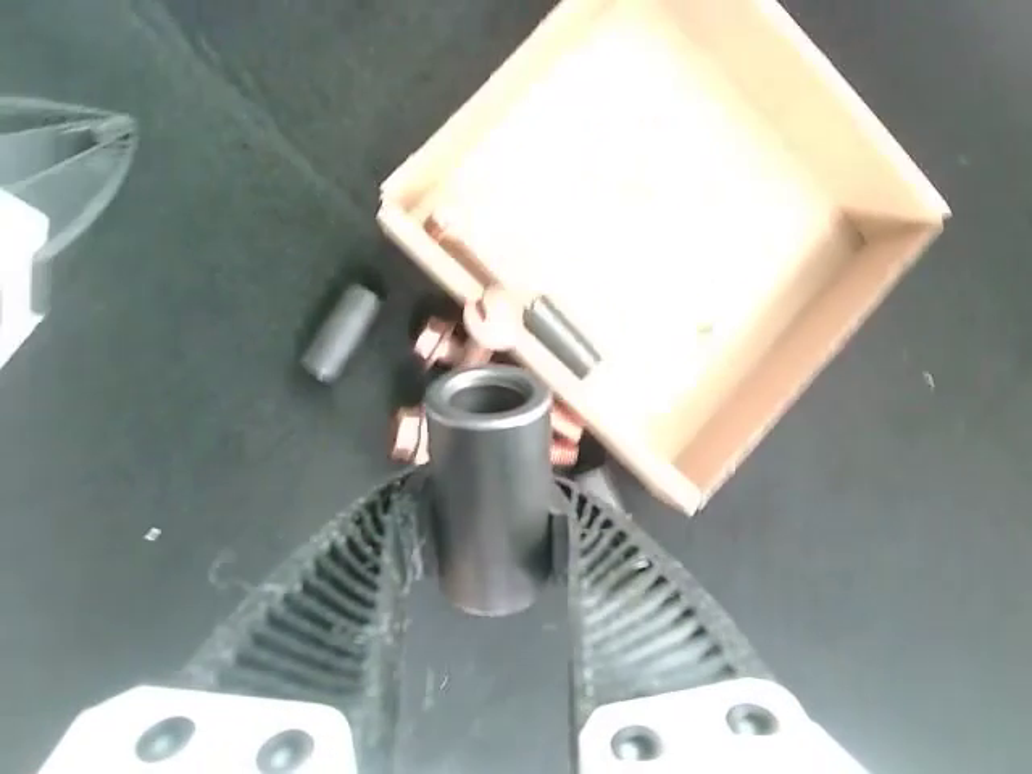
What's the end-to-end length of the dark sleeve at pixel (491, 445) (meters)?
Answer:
About 0.043 m
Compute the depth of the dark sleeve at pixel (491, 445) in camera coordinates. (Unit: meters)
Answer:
About 0.111 m
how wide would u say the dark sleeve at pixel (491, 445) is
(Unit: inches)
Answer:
About 0.8 in
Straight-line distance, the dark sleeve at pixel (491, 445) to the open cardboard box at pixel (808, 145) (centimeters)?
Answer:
About 25.0 cm
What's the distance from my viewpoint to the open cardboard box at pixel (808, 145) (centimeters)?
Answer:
About 30.1 cm
